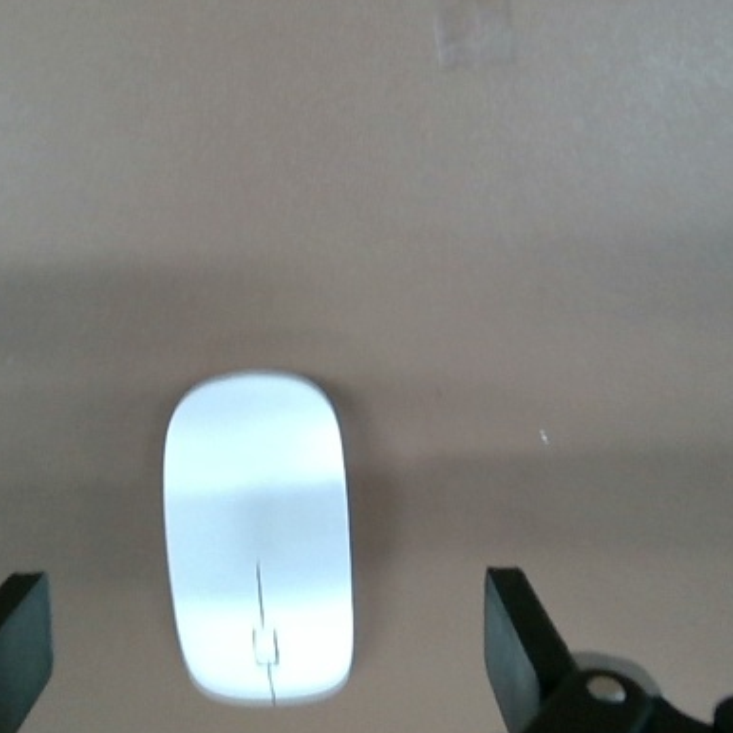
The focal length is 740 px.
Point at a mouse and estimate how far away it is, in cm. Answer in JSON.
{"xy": [261, 534], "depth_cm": 23.5}
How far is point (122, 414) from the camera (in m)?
0.239
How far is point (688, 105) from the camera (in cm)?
22.0
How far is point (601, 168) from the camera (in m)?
0.224
